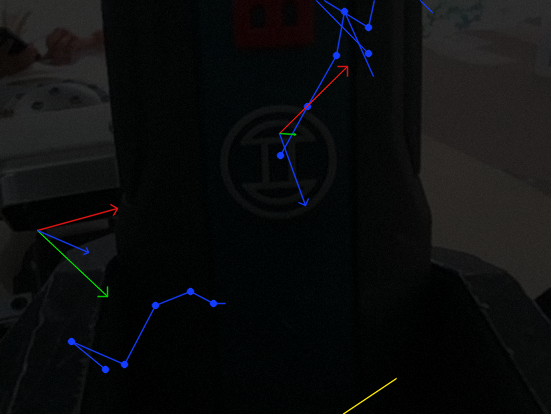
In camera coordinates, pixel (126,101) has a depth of three inches.
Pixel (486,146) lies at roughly twenty inches from the camera.
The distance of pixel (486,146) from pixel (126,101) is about nineteen inches.
